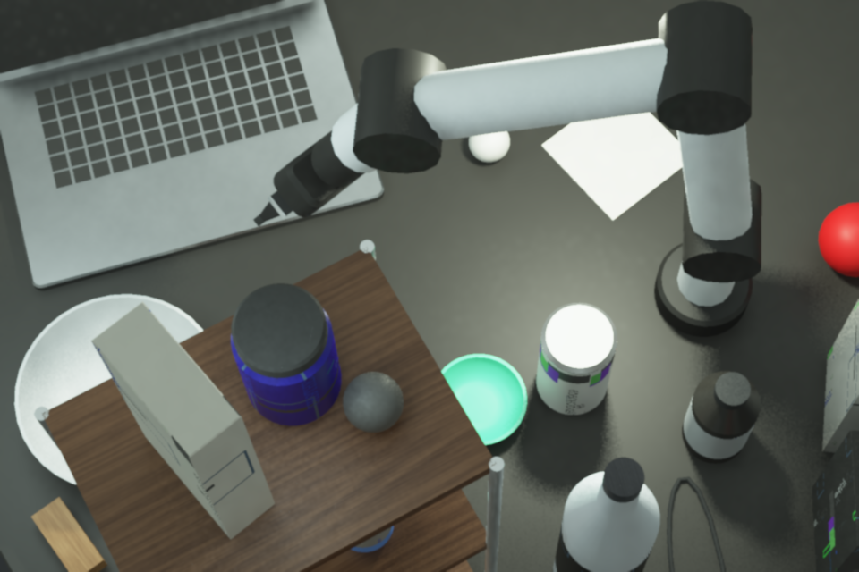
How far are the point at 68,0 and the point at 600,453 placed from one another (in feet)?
2.220

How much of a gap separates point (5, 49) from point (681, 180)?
67.7 cm

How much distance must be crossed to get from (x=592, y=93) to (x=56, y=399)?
24.61 inches

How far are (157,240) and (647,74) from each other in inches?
23.75

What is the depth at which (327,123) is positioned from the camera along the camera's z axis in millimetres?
1710

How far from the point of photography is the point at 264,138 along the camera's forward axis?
1706 mm

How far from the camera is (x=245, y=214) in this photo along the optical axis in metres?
1.674

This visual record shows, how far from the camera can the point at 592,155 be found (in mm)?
1701

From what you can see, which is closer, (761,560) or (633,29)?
(761,560)

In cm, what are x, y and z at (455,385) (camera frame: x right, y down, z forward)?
(2.4, 9.3, 161.0)

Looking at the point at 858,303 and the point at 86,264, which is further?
the point at 86,264

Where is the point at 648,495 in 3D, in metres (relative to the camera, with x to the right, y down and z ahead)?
(0.172, 0.165, 1.363)

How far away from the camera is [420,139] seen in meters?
1.299

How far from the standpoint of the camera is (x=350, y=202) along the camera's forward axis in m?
1.677

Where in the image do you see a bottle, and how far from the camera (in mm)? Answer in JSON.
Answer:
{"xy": [720, 416], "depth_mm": 1493}

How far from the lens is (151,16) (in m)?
1.729

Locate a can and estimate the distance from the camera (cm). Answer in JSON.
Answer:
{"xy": [575, 357], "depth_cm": 149.4}

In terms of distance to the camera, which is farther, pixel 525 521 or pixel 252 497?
pixel 525 521

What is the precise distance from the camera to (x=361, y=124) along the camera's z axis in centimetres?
131.2
